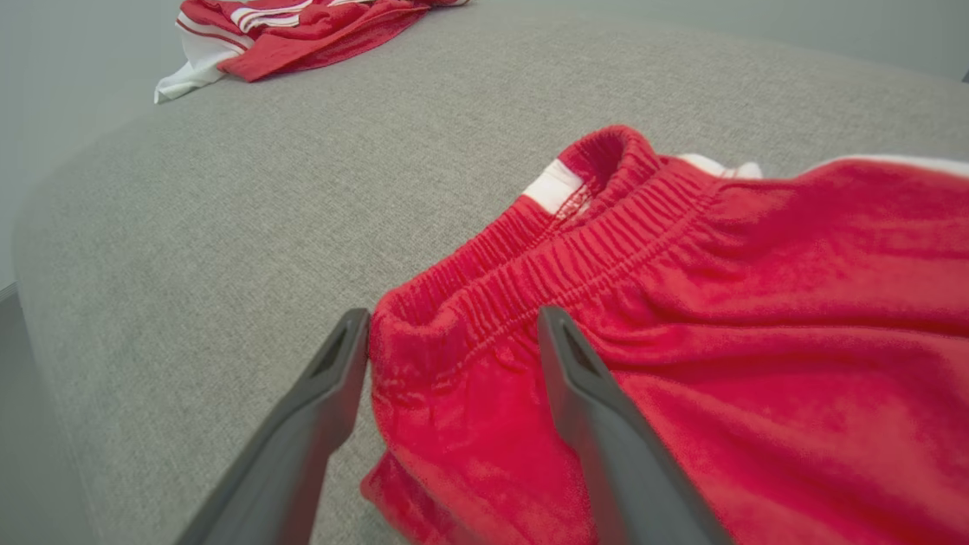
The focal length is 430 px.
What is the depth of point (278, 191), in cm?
24.0
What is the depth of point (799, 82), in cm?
22.8
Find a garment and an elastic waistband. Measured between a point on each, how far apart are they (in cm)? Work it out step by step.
Garment: pixel (778, 301), depth ≈ 10.2 cm
Elastic waistband: pixel (539, 255), depth ≈ 11.6 cm
Difference across the image ≈ 5.7 cm
Depth difference = 11.6 - 10.2 = 1.4 cm
Total distance = √(difference across the image² + depth difference²) = √(5.7² + 1.4²) = 5.9 cm
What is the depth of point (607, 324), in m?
0.11
